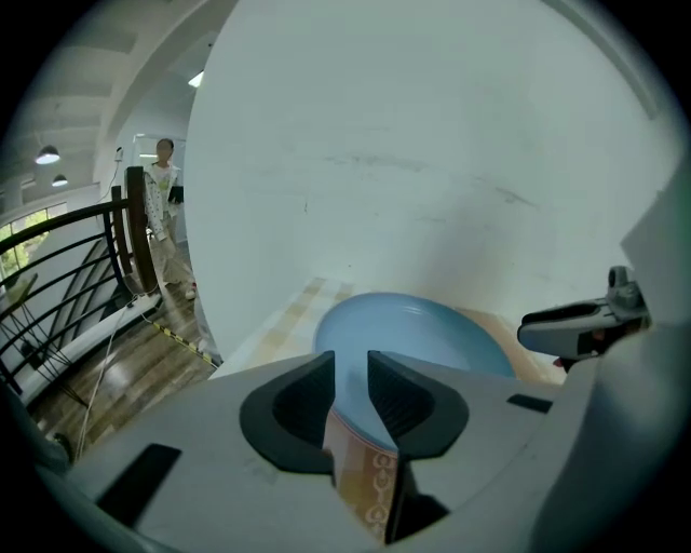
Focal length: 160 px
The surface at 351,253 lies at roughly 14.5 in from the camera.
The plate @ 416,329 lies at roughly 9.8 in from the camera.
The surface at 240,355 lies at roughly 6.9 in from the camera.
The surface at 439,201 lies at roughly 11.4 in from the camera.
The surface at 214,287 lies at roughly 20.4 in from the camera.
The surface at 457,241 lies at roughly 12.2 in from the camera.
